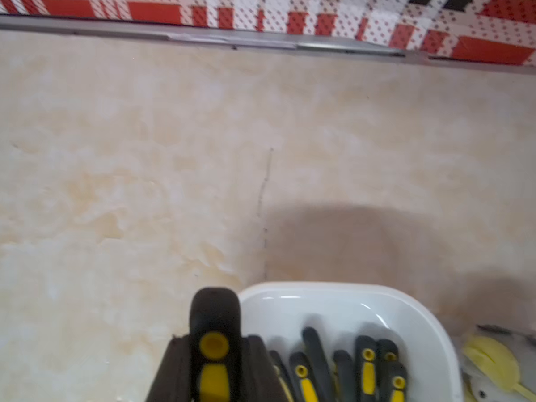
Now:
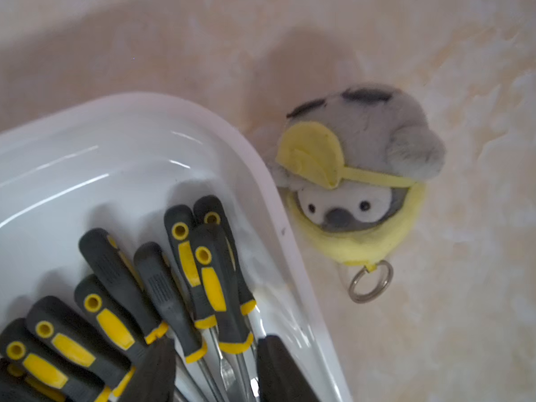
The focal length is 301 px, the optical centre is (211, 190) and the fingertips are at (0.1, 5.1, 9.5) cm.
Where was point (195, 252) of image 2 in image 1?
[389, 376]
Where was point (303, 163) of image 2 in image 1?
[486, 364]
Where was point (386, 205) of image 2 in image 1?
out of view
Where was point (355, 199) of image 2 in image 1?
out of view
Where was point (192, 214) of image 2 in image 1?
[378, 348]
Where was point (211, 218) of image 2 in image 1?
[389, 356]
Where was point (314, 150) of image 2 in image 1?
[498, 362]
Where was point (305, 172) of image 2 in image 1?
[486, 371]
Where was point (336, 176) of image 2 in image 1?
[510, 386]
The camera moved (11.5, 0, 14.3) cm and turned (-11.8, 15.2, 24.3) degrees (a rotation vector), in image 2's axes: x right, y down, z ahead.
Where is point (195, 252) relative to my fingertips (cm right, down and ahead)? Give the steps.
Match in image 1: (389, 376)
Lens distortion: small
With the camera's turn undone = (389, 376) rotated by (11.8, -15.2, -24.3) degrees = (323, 228)
Shift in x = 323 − 195 = 128 px
Pixels from centre = 323 − 211 = 112 px
Depth = (focal length × move right − pixels from centre × move ahead) / shift = (301 × 11.5 − 112 × 14.3) / 128 = (3461.5 − 1601.6) / 128 = 1859.9 / 128 = 14.5 cm
Right of the camera ≈ -0.7 cm
Down from the camera ≈ 2.8 cm
From the fingertips = (right, down, depth) − fingertips = (-0.7, 2.8, 14.5) − (0.1, 5.1, 9.5) = (-0.8, -2.3, 5.0) cm
Between the fingers? no
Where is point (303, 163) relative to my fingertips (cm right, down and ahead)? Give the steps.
Match in image 1: (486, 364)
Lens distortion: small
With the camera's turn undone = (486, 364) rotated by (11.8, -15.2, -24.3) degrees = (381, 186)
Shift in x = 381 − 303 = 78 px
Pixels from centre = 381 − 211 = 170 px
Depth = (focal length × move right − pixels from centre × move ahead) / shift = (301 × 11.5 − 170 × 14.3) / 78 = (3461.5 − 2431) / 78 = 1030.5 / 78 = 13.2 cm
Right of the camera = (x − centre x) × depth / focal length = (303 − 211) × 13.2 / 301 = 4.0 cm
Down from the camera = (y − centre y) × depth / focal length = (163 − 190) × 13.2 / 301 = -1.2 cm
From the fingertips = (right, down, depth) − fingertips = (4.0, -1.2, 13.2) − (0.1, 5.1, 9.5) = (3.9, -6.3, 3.7) cm
Between the fingers? no
